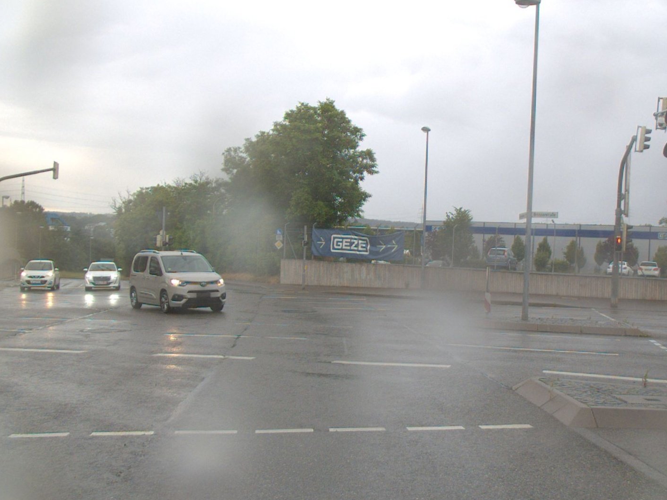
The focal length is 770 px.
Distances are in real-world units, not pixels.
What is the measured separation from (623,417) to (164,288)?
17295 mm

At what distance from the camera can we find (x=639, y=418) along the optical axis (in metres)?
7.30

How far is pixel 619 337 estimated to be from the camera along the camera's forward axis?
16794mm

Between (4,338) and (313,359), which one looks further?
(4,338)

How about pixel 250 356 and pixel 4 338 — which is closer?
pixel 250 356

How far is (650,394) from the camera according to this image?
829 centimetres

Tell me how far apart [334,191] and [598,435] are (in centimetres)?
4340

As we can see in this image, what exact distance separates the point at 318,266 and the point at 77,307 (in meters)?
21.1

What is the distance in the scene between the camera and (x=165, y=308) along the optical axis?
75.1 feet

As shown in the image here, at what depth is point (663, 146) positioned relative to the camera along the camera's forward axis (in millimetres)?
6411

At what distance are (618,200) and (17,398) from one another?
27162 millimetres

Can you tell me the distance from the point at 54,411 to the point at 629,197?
1089 inches

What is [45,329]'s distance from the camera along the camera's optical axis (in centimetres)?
1766

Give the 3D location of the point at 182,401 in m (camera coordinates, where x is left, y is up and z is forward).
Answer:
(1.63, -1.56, 8.33)

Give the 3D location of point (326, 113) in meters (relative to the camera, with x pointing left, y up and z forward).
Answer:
(0.45, 8.19, 48.45)

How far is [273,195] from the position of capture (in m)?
55.1

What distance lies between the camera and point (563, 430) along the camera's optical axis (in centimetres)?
698

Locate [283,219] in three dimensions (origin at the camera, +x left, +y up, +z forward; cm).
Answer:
(341, 198, 5245)

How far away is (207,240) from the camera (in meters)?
79.8

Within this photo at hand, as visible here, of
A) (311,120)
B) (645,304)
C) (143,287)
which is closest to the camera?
(143,287)

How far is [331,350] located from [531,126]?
9470mm

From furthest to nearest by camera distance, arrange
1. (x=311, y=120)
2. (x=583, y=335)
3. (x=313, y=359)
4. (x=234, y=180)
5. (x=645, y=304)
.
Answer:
1. (x=234, y=180)
2. (x=311, y=120)
3. (x=645, y=304)
4. (x=583, y=335)
5. (x=313, y=359)

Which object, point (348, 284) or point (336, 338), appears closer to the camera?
point (336, 338)
